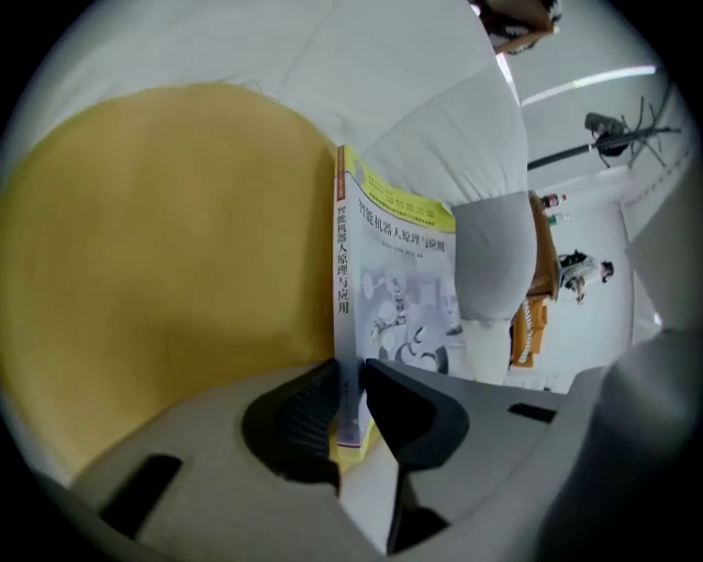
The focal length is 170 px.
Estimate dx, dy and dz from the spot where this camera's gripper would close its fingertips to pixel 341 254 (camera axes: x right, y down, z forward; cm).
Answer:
(-1.6, -7.2, -0.1)

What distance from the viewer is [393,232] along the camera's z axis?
159 millimetres

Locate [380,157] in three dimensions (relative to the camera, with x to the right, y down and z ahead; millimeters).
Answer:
(38, -169, 192)

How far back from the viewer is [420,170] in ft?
0.674

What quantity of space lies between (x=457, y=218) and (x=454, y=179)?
0.211 ft

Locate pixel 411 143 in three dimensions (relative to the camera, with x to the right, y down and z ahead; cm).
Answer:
(8.1, -19.2, 18.2)

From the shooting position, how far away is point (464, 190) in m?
0.226

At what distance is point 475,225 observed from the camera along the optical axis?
0.754ft

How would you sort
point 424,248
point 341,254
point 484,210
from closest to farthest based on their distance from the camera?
point 341,254
point 424,248
point 484,210

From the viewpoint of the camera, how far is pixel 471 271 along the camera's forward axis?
0.749 feet

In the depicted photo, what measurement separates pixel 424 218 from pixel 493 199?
0.196 meters

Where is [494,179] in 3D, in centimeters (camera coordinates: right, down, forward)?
(25.5, -18.5, 21.4)

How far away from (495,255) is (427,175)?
169mm

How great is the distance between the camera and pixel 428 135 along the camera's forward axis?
0.175 metres

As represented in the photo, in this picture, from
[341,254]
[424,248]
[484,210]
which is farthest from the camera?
[484,210]

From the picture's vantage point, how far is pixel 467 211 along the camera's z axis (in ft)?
0.771

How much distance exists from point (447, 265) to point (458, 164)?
170 mm

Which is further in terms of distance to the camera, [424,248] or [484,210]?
[484,210]

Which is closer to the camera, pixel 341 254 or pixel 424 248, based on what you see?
pixel 341 254

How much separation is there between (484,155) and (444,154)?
0.280 ft

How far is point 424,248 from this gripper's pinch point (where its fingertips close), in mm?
136

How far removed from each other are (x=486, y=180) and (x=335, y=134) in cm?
25.8

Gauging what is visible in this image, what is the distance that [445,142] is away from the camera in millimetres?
180

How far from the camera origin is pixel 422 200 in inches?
7.12
